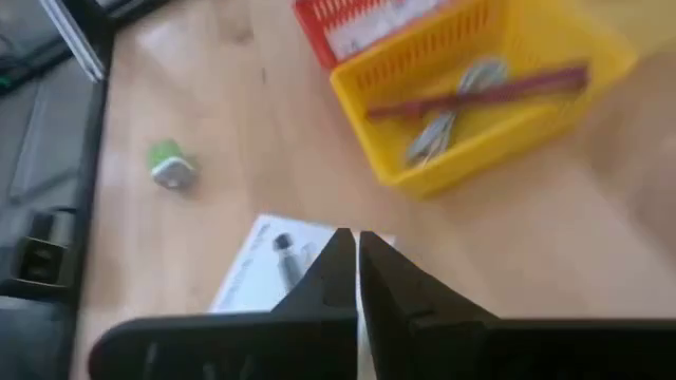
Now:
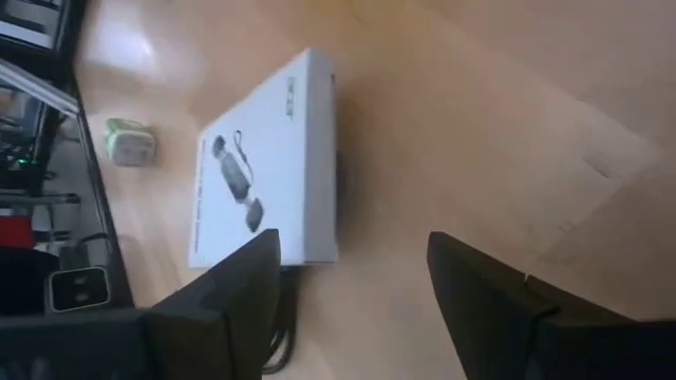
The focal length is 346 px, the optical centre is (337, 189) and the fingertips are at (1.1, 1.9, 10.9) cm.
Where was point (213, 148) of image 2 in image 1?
[275, 241]
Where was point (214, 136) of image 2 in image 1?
[280, 232]
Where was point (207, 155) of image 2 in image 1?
[265, 241]
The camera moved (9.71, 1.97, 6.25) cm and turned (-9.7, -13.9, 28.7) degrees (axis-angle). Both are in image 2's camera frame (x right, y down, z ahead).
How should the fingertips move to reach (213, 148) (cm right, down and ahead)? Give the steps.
Match in image 1: (275, 241)
Lens distortion: small
Without the rotation = (275, 241) rotated by (9.7, 13.9, -28.7) degrees = (374, 186)
Disparity in x = 374 - 213 = 161 px
Pixels from centre = 374 - 337 = 37 px
Depth = (focal length * move right - pixels from centre * move ahead) / disparity = (346 * 9.71 - 37 * 6.25) / 161 = (3359.66 - 231.25) / 161 = 3128.41 / 161 = 19.4 cm
Right of the camera = (x - centre x) * depth / focal length = (213 - 337) * 19.4 / 346 = -7.0 cm
Down from the camera = (y - centre y) * depth / focal length = (148 - 189) * 19.4 / 346 = -2.3 cm
From the fingertips = (right, down, depth) - fingertips = (-7.0, -2.3, 19.4) - (1.1, 1.9, 10.9) = (-8.1, -4.2, 8.5) cm
Between the fingers? no
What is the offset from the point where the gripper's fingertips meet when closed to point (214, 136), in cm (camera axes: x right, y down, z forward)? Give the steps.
Match in image 1: (280, 232)
Lens distortion: small
Without the rotation = (280, 232) rotated by (9.7, 13.9, -28.7) degrees = (374, 176)
Disparity in x = 374 - 214 = 160 px
Pixels from centre = 374 - 337 = 37 px
Depth = (focal length * move right - pixels from centre * move ahead) / disparity = (346 * 9.71 - 37 * 6.25) / 160 = (3359.66 - 231.25) / 160 = 3128.41 / 160 = 19.6 cm
Right of the camera = (x - centre x) * depth / focal length = (214 - 337) * 19.6 / 346 = -7.0 cm
Down from the camera = (y - centre y) * depth / focal length = (136 - 189) * 19.6 / 346 = -3.0 cm
From the fingertips = (right, down, depth) - fingertips = (-7.0, -3.0, 19.6) - (1.1, 1.9, 10.9) = (-8.1, -4.9, 8.7) cm
Between the fingers? no
